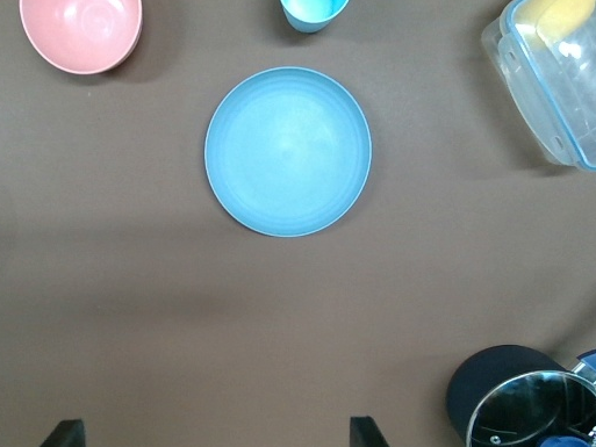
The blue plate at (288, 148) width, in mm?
200 millimeters.
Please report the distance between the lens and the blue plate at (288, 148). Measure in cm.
55.2 centimeters.
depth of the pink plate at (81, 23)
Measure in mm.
525 millimeters.
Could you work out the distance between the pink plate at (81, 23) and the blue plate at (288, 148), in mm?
284 millimeters.
